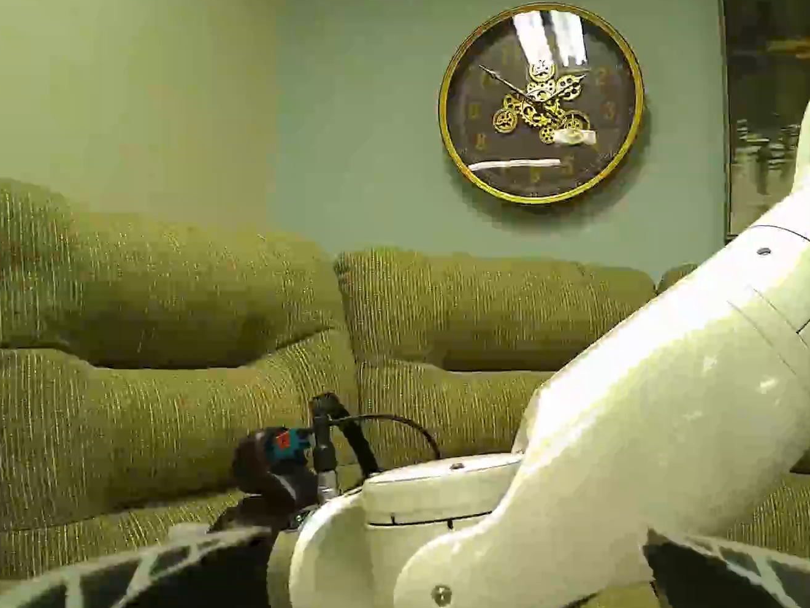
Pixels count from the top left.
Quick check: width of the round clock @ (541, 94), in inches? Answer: About 23.3 in.
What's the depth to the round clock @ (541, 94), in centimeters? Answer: It's about 169.4 cm away.
